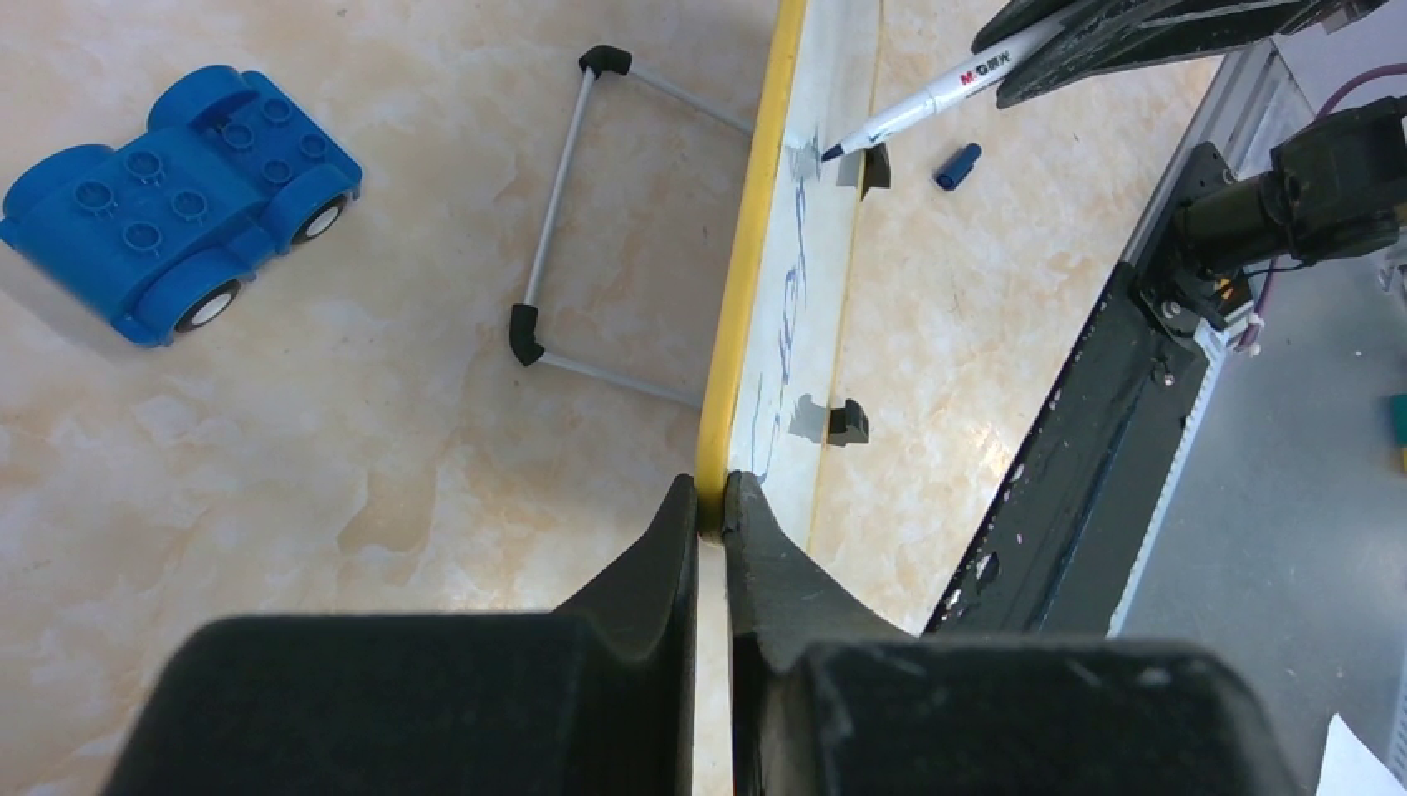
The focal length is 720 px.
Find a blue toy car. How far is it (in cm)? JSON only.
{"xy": [148, 223], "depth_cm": 21.2}
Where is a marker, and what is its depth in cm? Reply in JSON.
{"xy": [999, 58], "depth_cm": 20.6}
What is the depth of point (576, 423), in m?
0.308
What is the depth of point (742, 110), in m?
0.374
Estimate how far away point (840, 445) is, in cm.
35.3
